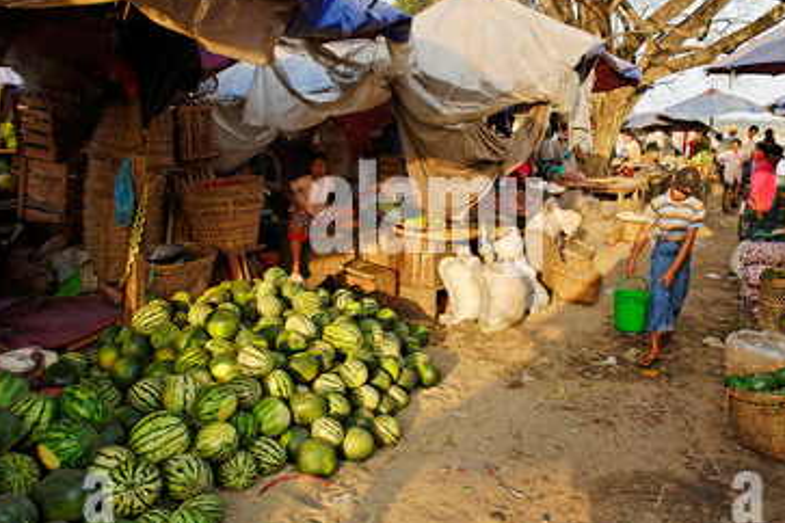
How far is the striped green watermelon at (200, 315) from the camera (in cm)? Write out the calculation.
Opposite edges: (188, 311), (213, 311)
Real span ≈ 20.7 cm
Span in pixels = 213 - 188 = 25 px
Focal length ≈ 590 px
Depth = focal length × real span / span in pixels = 590 × 20.7 / 25 = 488.5 cm
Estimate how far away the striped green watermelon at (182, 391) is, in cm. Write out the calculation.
Opposite edges: (179, 373), (179, 415)
Real span ≈ 26.2 cm
Span in pixels = 415 - 373 = 42 px
Depth = focal length × real span / span in pixels = 590 × 26.2 / 42 = 368.0 cm
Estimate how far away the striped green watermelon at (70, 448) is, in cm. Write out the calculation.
Opposite edges: (35, 445), (97, 445)
Real span ≈ 30.6 cm
Span in pixels = 97 - 35 = 62 px
Depth = focal length × real span / span in pixels = 590 × 30.6 / 62 = 291.2 cm
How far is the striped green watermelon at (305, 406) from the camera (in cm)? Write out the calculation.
Opposite edges: (289, 408), (326, 408)
Real span ≈ 25.8 cm
Span in pixels = 326 - 289 = 37 px
Depth = focal length × real span / span in pixels = 590 × 25.8 / 37 = 411.4 cm
